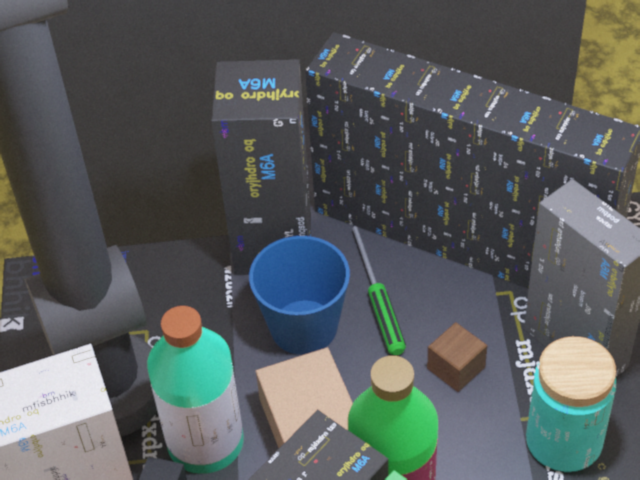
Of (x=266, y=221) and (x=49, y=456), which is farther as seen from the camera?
(x=266, y=221)

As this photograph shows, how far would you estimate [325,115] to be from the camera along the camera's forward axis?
1.196 meters

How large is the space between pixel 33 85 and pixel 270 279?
383 millimetres

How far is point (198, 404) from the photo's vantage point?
1.048 m

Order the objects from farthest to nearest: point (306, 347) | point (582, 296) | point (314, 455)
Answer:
point (306, 347) → point (582, 296) → point (314, 455)

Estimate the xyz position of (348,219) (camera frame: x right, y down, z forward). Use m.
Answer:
(0.027, -0.020, 1.292)

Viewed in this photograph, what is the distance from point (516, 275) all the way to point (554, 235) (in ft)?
0.498

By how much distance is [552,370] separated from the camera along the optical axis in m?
1.045

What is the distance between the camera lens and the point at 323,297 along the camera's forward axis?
4.017 ft

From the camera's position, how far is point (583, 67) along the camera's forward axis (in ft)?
7.916

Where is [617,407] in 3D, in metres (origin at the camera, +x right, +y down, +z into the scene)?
(0.256, 0.144, 1.153)

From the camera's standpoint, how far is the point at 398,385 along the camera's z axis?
0.931 metres

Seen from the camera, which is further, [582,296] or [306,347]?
[306,347]

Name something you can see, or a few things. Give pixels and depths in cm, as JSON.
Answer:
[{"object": "jar", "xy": [571, 403], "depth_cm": 103.6}]

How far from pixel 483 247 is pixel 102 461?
1.340ft

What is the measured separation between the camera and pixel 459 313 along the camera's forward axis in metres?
1.224

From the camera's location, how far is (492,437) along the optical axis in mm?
1139

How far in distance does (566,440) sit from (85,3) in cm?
71.1
